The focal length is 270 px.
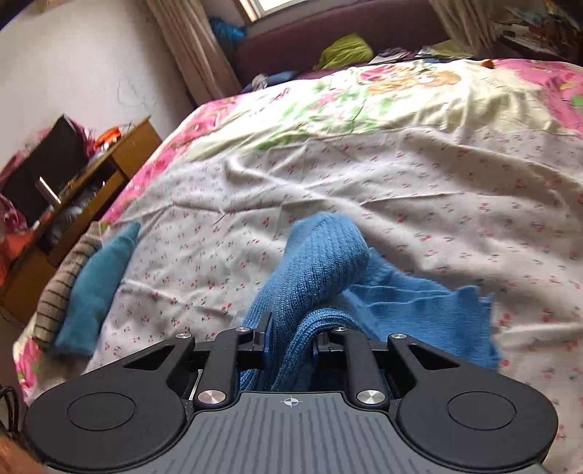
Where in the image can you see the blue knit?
(321, 255)

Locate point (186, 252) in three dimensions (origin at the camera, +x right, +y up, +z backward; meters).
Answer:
(-0.187, -0.002, -0.455)

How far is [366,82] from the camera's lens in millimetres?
700

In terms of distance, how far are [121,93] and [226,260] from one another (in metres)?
2.121

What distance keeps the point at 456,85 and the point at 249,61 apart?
1925 mm

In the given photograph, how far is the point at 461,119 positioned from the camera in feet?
1.267

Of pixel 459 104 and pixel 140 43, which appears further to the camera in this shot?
pixel 140 43

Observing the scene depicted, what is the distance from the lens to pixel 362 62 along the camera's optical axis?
1.332 metres

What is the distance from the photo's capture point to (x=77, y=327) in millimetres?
372

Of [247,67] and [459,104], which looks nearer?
[459,104]

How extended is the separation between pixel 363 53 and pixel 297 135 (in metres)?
1.339

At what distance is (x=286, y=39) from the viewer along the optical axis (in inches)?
62.78

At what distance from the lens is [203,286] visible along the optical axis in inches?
15.21

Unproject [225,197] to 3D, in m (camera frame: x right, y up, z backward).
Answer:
(-0.132, 0.108, -0.523)

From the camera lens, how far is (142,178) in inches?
36.01

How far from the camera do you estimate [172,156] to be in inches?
37.94

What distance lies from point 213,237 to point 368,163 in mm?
293

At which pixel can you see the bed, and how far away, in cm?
(443, 255), 26.1 cm

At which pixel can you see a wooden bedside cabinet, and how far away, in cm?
(87, 175), 109.5 cm

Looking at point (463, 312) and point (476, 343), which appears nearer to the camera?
point (476, 343)
